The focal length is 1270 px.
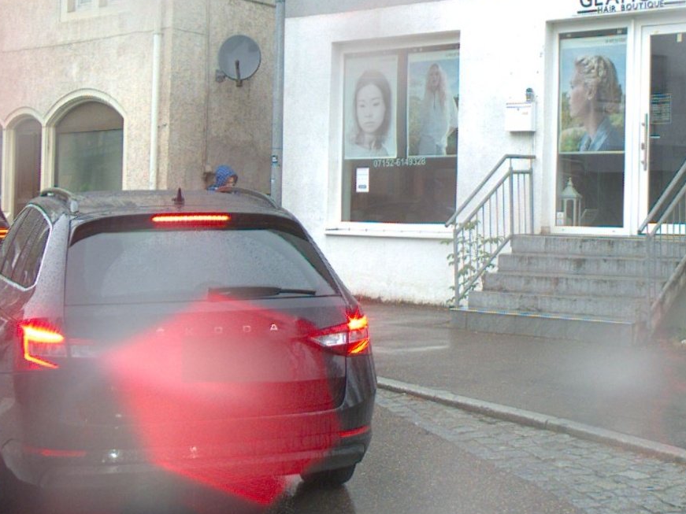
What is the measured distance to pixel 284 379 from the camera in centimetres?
546

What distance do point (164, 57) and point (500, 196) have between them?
21.8 ft

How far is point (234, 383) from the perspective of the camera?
5.37 m

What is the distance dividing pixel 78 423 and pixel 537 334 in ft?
25.9

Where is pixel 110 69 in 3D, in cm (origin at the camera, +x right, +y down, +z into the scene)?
(-370, -285, 2027)

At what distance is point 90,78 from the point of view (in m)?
20.6

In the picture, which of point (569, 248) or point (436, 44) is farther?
point (436, 44)

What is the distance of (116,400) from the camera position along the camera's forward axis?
5.33m

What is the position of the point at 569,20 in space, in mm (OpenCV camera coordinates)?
(2618, -2606, 14559)

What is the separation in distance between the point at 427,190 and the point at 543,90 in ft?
13.5

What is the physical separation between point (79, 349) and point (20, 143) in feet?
58.8

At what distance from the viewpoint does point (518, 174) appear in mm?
14838

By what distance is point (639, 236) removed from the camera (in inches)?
534

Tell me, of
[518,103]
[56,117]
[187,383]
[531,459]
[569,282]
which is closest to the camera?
[187,383]

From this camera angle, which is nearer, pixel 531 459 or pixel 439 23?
pixel 531 459

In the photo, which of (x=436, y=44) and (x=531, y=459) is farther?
(x=436, y=44)

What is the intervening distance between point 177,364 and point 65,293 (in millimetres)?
537

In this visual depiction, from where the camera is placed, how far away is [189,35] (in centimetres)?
1933

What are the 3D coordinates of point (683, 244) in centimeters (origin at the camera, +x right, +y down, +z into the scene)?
(345, -12, 1277)

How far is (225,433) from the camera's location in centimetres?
540

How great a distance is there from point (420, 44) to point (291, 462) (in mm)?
11158

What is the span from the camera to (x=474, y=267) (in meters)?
15.2

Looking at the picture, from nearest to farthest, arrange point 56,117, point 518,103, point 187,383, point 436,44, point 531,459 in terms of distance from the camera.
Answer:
point 187,383
point 531,459
point 518,103
point 436,44
point 56,117
